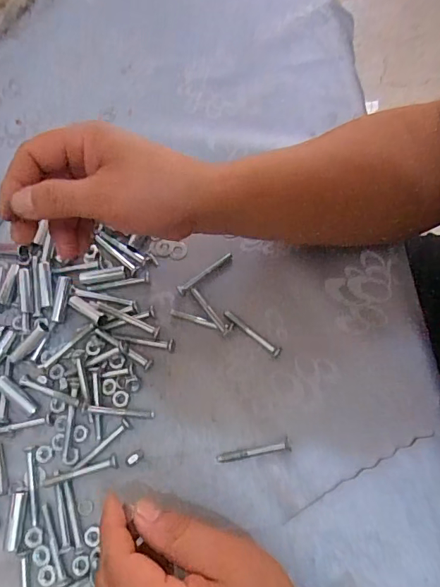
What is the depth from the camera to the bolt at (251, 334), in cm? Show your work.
Edge pixels: (223, 313), (279, 354)
Actual span parallel to the image plane ≈ 5.7 cm
Span in pixels = √((279 − 223)² + (354 − 313)²) = 69 px
Focal length ≈ 440 px
Depth = focal length × actual span ÷ span in pixels = 440 × 5.7 ÷ 69 = 36.3 cm
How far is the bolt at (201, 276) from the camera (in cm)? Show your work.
Edge pixels: (178, 292), (232, 255)
Actual span parallel to the image plane ≈ 5.7 cm
Span in pixels = √((232 − 178)² + (292 − 255)²) = 65 px
Depth = focal length × actual span ÷ span in pixels = 440 × 5.7 ÷ 65 = 38.6 cm
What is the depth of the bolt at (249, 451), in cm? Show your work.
Edge pixels: (217, 461), (289, 443)
Actual span parallel to the image plane ≈ 5.6 cm
Span in pixels = √((289 − 217)² + (461 − 443)²) = 74 px
Depth = focal length × actual span ÷ span in pixels = 440 × 5.6 ÷ 74 = 33.3 cm
